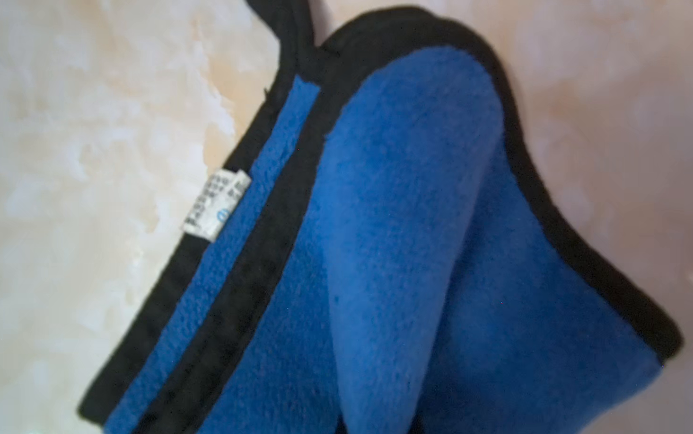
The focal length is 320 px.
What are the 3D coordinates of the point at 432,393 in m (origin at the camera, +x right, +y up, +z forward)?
(0.026, -0.050, 0.092)

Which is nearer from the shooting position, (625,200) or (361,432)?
(361,432)

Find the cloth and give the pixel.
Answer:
(419, 254)

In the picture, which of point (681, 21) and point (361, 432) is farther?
point (681, 21)

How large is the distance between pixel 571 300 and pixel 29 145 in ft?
0.681

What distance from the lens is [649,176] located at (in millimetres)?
112

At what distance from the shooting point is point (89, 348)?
0.118 meters

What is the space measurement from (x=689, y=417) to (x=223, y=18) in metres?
0.219

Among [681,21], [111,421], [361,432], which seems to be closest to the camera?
[361,432]

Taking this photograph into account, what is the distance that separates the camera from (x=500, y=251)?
0.103 metres

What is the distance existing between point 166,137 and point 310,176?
6.4 centimetres

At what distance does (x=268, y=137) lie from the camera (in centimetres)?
11.2

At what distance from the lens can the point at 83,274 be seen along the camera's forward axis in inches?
4.86

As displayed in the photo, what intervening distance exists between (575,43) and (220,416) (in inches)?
7.00

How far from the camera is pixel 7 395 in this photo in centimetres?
11.8

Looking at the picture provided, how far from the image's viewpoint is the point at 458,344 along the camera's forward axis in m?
0.096

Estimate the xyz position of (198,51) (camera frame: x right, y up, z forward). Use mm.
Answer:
(-58, 61, 134)

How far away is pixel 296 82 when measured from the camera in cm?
11.6
